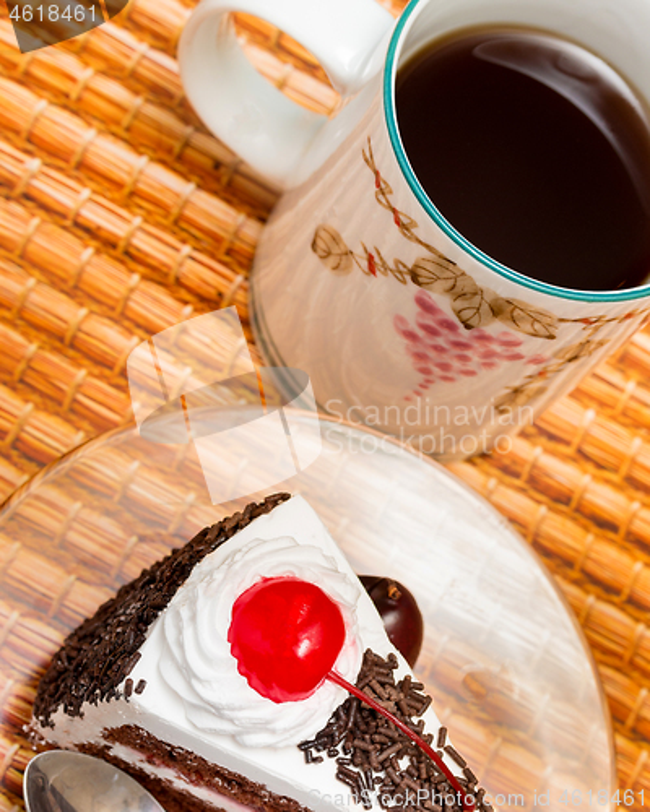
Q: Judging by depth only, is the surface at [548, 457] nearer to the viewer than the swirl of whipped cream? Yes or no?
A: no
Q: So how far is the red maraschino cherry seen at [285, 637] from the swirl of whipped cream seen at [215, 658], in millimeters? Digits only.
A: 14
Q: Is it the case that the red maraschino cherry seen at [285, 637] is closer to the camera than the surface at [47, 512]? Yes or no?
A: yes
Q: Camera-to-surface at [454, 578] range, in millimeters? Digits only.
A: 295
